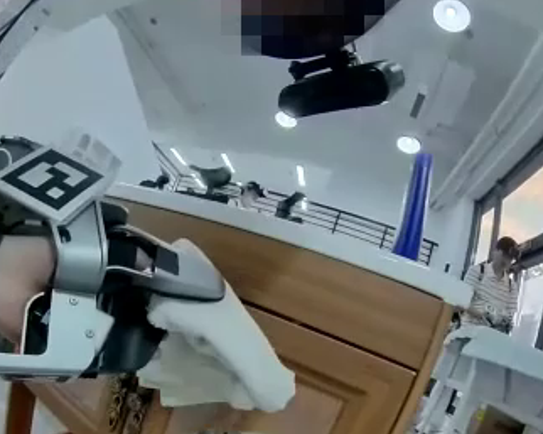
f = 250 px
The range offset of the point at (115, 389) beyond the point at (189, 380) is 1.3in.
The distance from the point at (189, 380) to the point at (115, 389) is 5.2in.
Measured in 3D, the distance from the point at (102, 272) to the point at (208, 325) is 3.6in.
